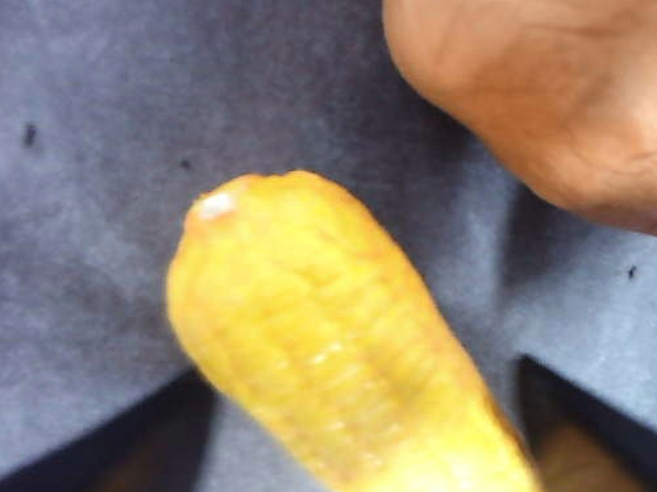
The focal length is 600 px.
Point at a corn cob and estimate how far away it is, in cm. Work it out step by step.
Position in the image: (331, 372)
Endpoints: (294, 457), (451, 331)
Apparent size = √((451 - 294)² + (457 - 331)²) = 201 px
Real size ≈ 3.6 cm
Depth = focal length · real size / apparent size = 600 · 3.6 / 201 = 10.7 cm
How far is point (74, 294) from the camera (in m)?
0.124
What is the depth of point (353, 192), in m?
0.137
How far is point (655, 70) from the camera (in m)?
0.092
